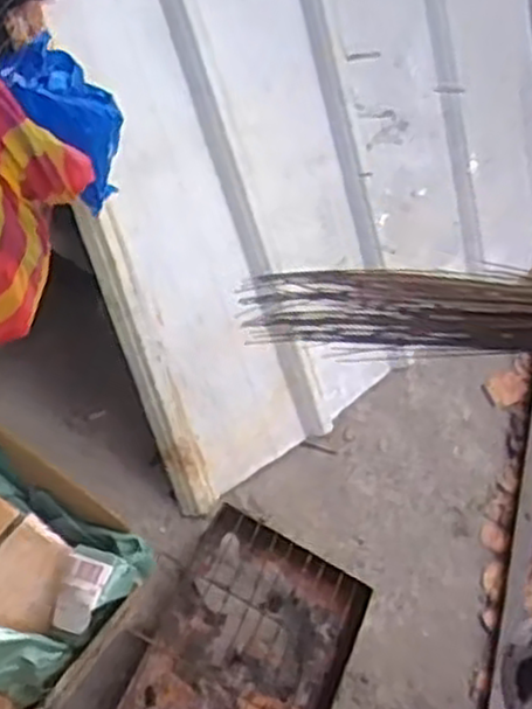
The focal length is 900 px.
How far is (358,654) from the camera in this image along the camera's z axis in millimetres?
1361

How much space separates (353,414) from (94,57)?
0.756 metres

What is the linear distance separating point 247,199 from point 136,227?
259 millimetres

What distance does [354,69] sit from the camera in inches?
61.66

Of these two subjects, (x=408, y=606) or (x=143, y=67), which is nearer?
(x=143, y=67)

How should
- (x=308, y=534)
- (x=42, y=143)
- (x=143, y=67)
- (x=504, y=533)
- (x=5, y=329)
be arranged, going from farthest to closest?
(x=504, y=533), (x=308, y=534), (x=143, y=67), (x=5, y=329), (x=42, y=143)

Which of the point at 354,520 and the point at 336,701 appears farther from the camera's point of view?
the point at 354,520

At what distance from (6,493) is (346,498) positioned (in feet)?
2.170

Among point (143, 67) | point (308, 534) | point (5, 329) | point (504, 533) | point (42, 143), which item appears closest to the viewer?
point (42, 143)

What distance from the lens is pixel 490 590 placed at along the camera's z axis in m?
1.538

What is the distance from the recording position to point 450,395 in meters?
1.706

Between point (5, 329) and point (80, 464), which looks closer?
point (5, 329)

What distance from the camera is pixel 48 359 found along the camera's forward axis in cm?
141.2

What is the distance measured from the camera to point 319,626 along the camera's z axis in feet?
4.315

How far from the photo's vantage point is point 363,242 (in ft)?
5.346

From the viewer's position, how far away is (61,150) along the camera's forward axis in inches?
31.94

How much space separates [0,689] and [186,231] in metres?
0.695

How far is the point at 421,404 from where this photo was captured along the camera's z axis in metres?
1.681

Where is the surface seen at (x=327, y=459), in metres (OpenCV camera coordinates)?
(0.100, 0.177, 1.532)

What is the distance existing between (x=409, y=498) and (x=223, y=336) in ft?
1.506

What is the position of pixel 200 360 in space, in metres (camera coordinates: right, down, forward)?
(-0.102, 0.009, 1.359)

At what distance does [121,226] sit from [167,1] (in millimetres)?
343

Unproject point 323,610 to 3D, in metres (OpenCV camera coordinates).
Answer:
(0.080, 0.372, 1.323)
